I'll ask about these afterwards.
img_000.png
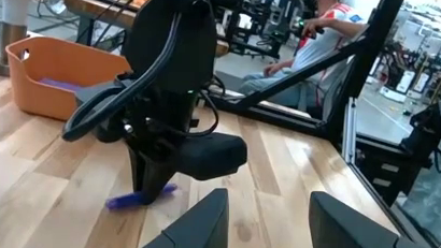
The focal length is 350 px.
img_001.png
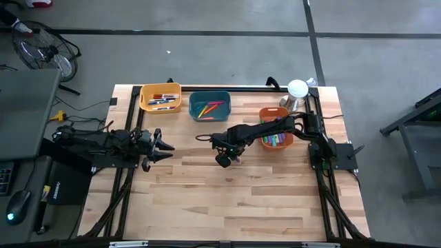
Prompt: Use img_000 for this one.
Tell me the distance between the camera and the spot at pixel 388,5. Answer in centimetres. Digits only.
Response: 69.4

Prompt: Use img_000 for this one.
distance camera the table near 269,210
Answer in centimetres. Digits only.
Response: 44.9

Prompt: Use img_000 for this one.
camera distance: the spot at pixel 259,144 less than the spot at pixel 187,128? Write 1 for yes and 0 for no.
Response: 0

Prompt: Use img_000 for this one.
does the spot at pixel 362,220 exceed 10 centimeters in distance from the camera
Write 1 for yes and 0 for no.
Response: 0

